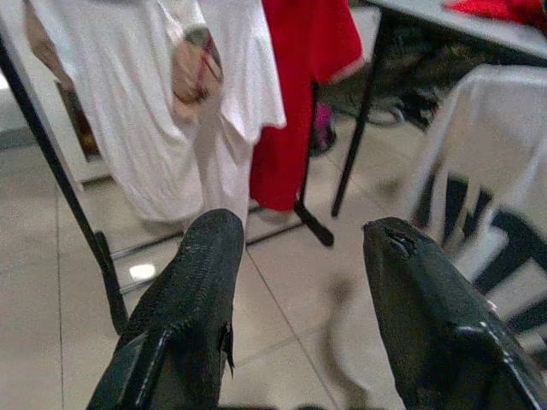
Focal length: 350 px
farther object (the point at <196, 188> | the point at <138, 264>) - The point at <138, 264>.
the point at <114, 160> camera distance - 80.9 cm.
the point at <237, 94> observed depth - 66.3 cm.
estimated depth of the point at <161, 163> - 77.7 cm.
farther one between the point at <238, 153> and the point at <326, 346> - The point at <326, 346>.
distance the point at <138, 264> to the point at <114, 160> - 37.3 cm.
